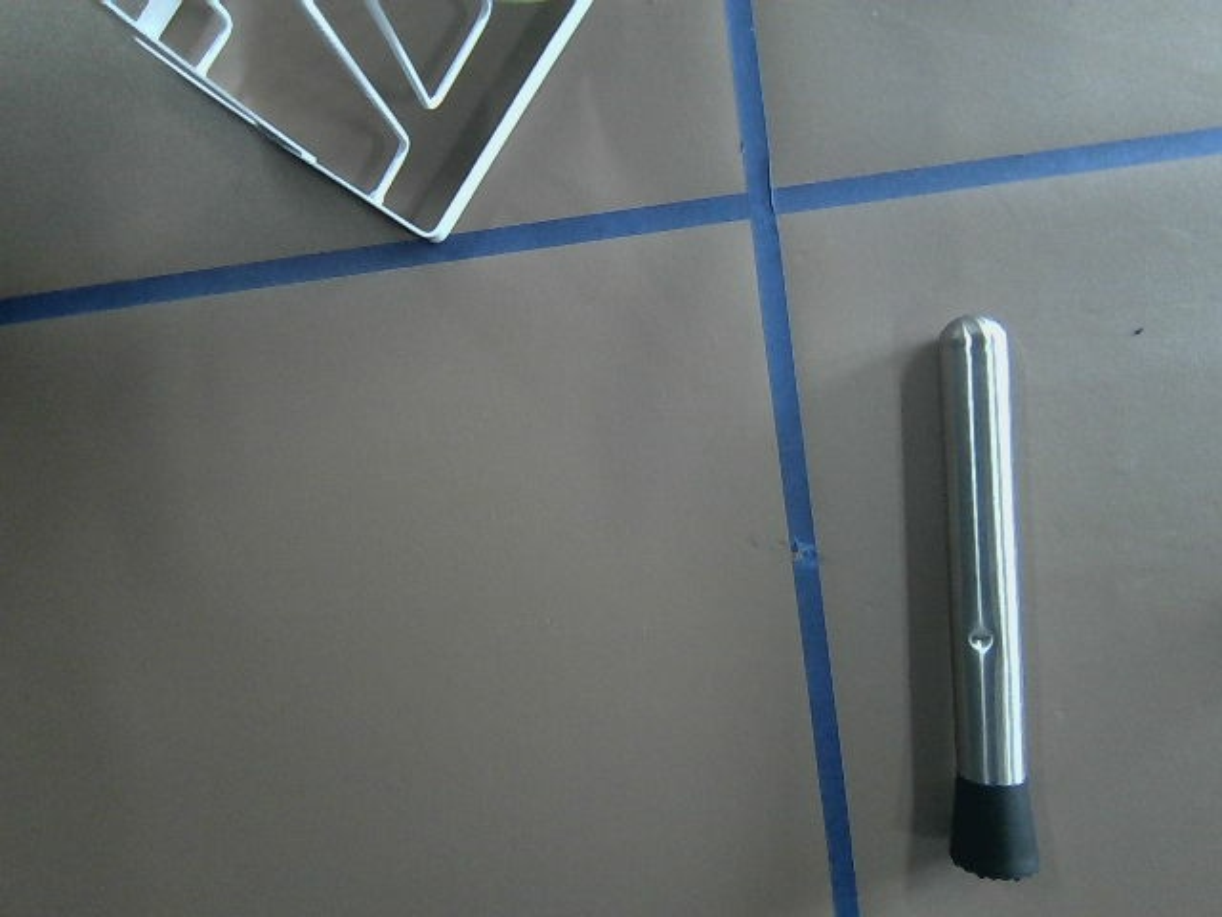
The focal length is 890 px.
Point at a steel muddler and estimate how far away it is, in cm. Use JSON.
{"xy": [980, 593], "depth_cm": 32.6}
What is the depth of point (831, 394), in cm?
33.7
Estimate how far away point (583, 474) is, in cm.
33.9
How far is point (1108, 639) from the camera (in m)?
0.34
